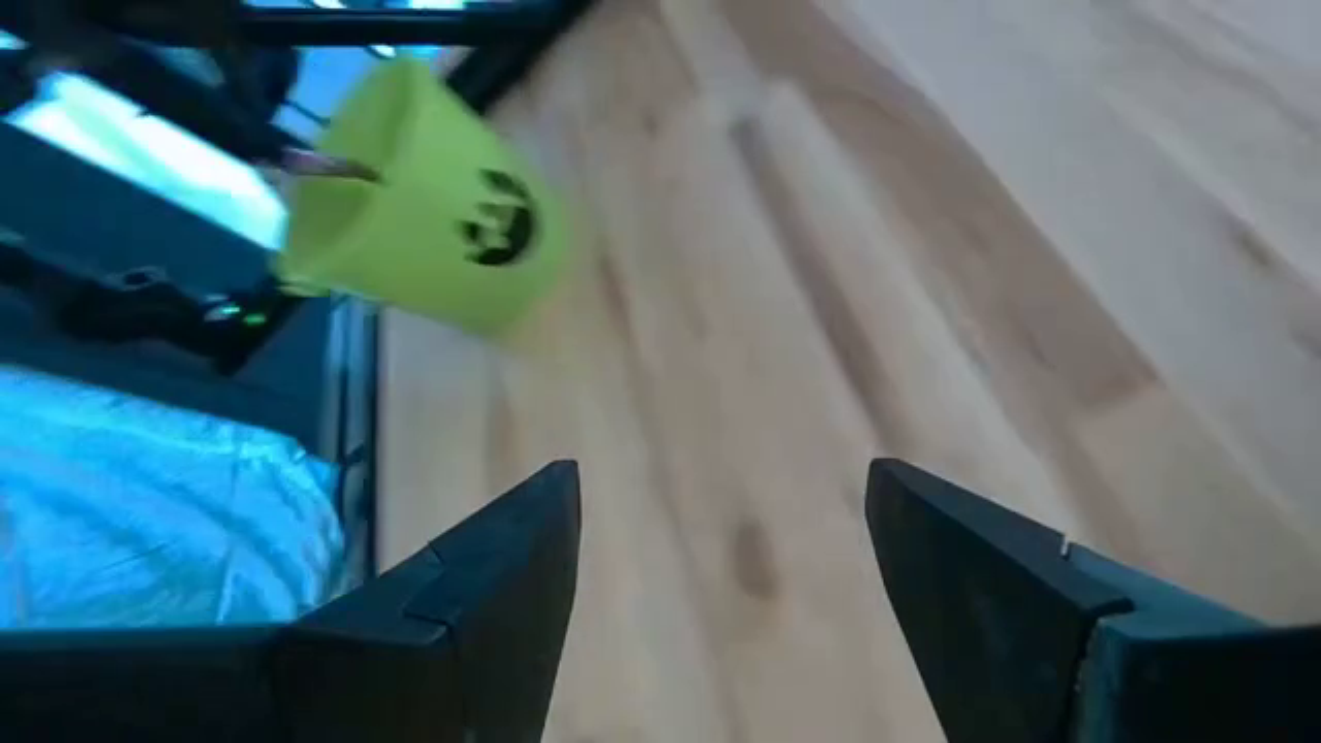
Does the lime green bucket measure less than 160mm from side to side? Write 1 for yes and 0 for no. 1
What is the true length of the lime green bucket, not its size in pixels? Use a full sentence. End to end, the lime green bucket spans about 163mm.
What depth does the camera see the lime green bucket at? Use a full sentence. The lime green bucket sits 354mm from the camera.
